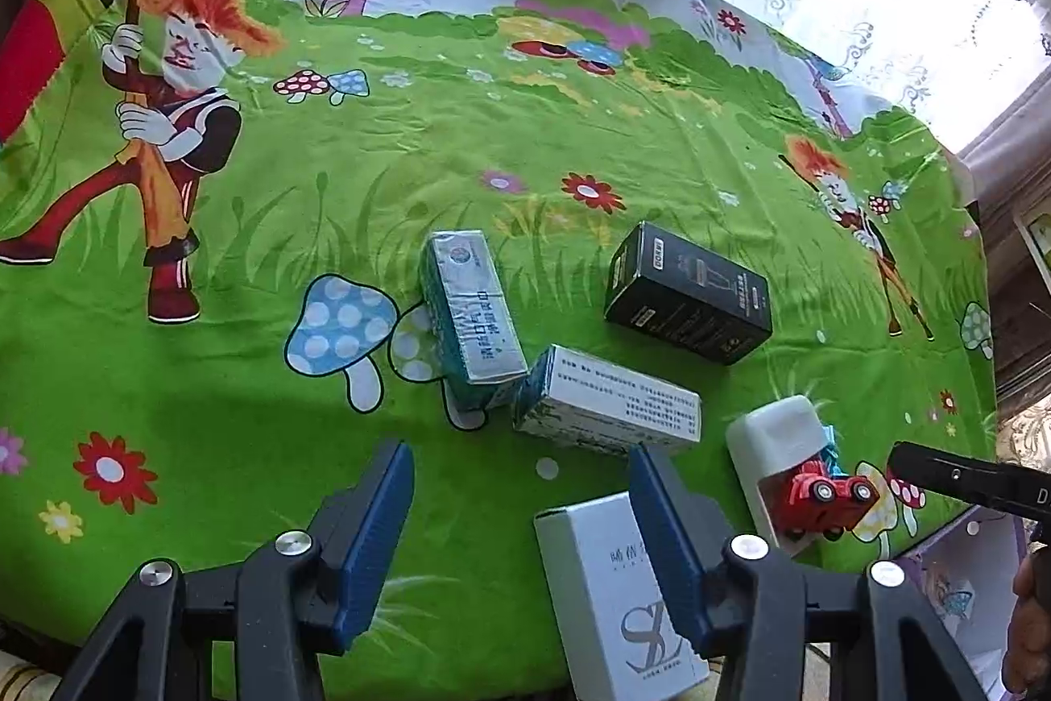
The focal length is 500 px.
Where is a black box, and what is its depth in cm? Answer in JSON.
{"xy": [672, 289], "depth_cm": 22.6}
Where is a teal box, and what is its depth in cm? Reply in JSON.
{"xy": [484, 366], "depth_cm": 18.3}
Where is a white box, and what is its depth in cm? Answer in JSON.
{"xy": [627, 661], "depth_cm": 13.9}
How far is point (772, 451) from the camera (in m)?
0.21
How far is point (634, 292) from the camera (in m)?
0.23
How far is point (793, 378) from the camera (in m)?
0.28
